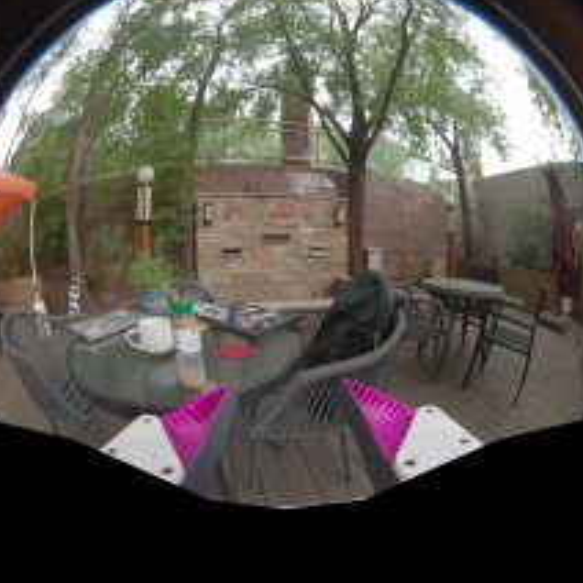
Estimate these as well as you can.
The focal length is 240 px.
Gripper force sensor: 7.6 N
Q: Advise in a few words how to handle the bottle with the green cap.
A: Grip its sides gently, keep upright.
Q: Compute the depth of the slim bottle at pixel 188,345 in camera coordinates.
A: 397mm
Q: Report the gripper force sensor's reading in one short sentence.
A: The gripper force sensor reads 7.6 N.
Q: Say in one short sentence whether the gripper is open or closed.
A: The gripper is open.
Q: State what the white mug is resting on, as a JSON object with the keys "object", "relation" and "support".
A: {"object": "white mug", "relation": "on", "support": "round patio table"}
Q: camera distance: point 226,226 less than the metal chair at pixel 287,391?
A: no
